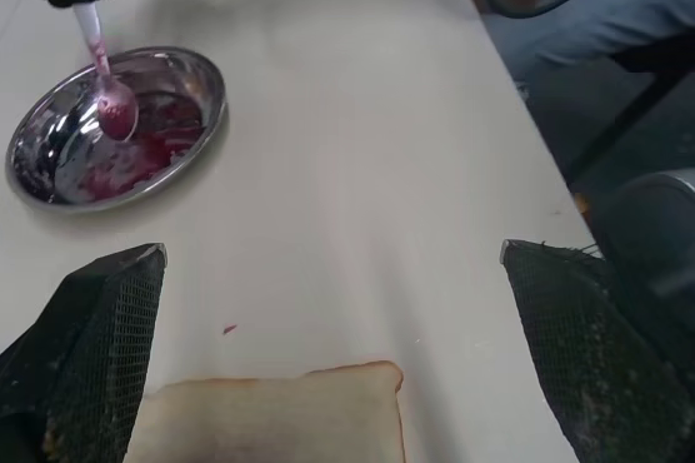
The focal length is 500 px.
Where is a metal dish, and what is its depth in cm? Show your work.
Pixel: (65, 168)
Edge pixels: (7, 174), (224, 88)
Size in pixels = √((224 − 7)² + (174 − 88)²) = 233 px
Physical size ≈ 13.7 cm
Distance = focal length × physical size / size in pixels = 500 × 13.7 / 233 = 29.4 cm
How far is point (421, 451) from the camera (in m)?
0.18
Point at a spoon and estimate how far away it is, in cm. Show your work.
Pixel: (118, 111)
Edge pixels: (94, 4), (123, 140)
Size in pixels = √((123 − 94)² + (140 − 4)²) = 139 px
Physical size ≈ 9.0 cm
Distance = focal length × physical size / size in pixels = 500 × 9.0 / 139 = 32.4 cm
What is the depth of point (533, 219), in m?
0.23
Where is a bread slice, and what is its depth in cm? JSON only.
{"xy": [310, 443], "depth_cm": 18.8}
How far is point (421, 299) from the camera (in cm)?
21.8
